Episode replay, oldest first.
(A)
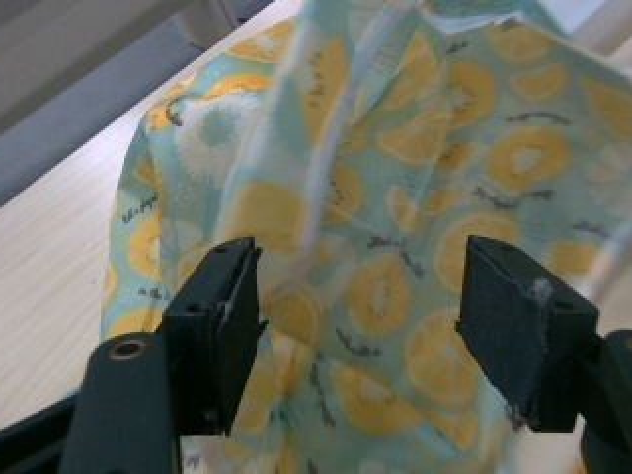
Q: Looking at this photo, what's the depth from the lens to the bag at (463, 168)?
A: Approx. 25.9 centimeters
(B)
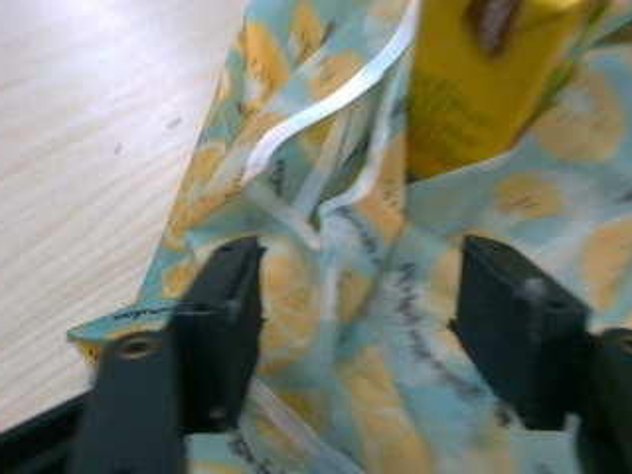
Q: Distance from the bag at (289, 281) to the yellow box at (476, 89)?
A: Approx. 8.0 centimeters
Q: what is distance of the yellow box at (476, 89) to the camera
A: Approx. 12.7 centimeters
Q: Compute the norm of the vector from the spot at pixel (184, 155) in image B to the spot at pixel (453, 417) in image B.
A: Approx. 17.6 centimeters
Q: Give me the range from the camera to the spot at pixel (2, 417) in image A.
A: Approx. 28.7 centimeters
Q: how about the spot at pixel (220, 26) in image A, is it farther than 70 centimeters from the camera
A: Yes
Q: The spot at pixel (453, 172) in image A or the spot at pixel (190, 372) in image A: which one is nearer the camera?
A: The spot at pixel (190, 372) in image A
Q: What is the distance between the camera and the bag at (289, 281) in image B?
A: Approx. 12.4 centimeters
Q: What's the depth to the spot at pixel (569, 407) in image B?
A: Approx. 7.3 centimeters
